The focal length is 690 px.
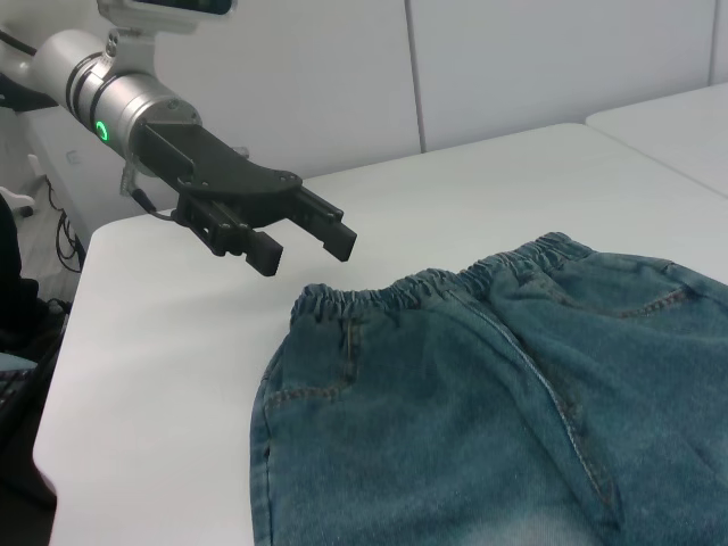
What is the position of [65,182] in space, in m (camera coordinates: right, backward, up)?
(-0.362, -0.823, 0.109)

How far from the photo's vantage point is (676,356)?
436 millimetres

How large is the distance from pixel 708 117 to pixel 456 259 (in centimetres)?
41.6

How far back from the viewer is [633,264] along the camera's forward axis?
0.530 metres

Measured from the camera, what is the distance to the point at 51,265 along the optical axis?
2.317 meters

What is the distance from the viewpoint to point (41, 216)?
2720 mm

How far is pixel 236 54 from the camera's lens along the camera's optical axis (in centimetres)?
76.6

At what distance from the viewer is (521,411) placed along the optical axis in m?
0.421

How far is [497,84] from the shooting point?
84.8cm

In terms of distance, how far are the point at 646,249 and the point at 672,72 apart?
16.76 inches

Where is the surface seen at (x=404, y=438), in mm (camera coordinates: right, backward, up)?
(20, -426, -101)

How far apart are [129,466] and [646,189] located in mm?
525

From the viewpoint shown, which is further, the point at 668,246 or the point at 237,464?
the point at 668,246

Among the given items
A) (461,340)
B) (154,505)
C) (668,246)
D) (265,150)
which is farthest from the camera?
(265,150)

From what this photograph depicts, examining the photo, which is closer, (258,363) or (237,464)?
(237,464)

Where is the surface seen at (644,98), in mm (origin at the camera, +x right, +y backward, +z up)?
(354, -902, 229)

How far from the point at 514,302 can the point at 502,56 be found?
0.433 m

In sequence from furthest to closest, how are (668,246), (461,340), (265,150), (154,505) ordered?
(265,150) > (668,246) > (461,340) > (154,505)

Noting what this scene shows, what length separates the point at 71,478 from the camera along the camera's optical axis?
44.1 cm

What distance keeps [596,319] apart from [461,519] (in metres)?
0.181

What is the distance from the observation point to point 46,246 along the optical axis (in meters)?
2.470

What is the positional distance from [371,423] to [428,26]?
523 mm

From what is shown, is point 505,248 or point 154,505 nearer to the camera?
point 154,505
